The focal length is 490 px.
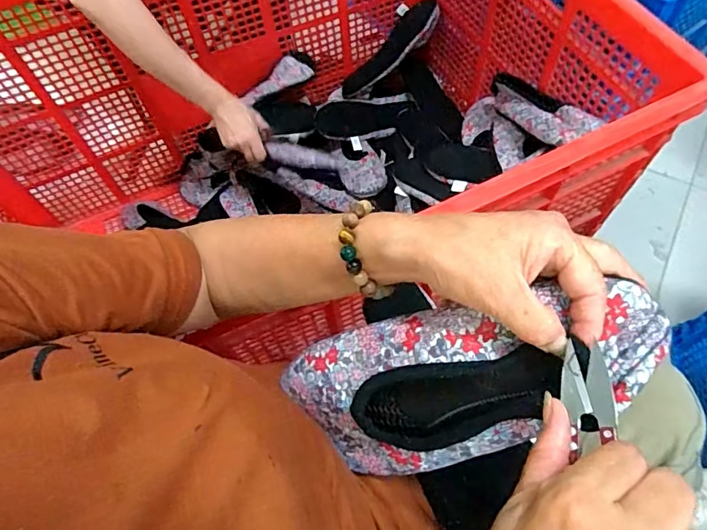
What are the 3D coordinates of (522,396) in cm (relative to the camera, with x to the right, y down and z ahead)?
(10.2, 7.9, 29.6)

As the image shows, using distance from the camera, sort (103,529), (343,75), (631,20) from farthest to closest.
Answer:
(343,75) > (631,20) > (103,529)

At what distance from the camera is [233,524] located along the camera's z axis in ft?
0.765

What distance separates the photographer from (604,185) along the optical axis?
0.687 metres

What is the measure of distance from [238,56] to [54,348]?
0.884 meters

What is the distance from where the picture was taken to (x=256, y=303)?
367 mm

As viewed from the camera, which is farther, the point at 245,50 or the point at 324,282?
the point at 245,50

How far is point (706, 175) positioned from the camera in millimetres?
1154

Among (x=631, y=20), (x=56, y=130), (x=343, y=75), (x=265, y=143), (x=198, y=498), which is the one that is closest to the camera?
(x=198, y=498)

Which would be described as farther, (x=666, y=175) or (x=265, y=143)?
(x=666, y=175)

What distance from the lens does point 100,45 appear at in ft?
2.792

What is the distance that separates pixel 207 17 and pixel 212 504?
0.898 metres

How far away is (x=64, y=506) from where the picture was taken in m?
0.201

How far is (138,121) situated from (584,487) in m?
1.054

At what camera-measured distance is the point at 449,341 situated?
11.31 inches

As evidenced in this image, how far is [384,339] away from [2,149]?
0.951 metres

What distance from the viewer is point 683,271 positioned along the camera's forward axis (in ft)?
3.382

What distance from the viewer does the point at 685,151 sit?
1178 millimetres

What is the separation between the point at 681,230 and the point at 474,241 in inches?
41.96

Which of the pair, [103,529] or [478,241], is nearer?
[103,529]

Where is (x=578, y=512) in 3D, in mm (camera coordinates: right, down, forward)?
(88, 97, 192)

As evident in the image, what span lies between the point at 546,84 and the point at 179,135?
2.455 feet

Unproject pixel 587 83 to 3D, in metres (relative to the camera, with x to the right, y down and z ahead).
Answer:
(0.347, -0.269, 0.725)
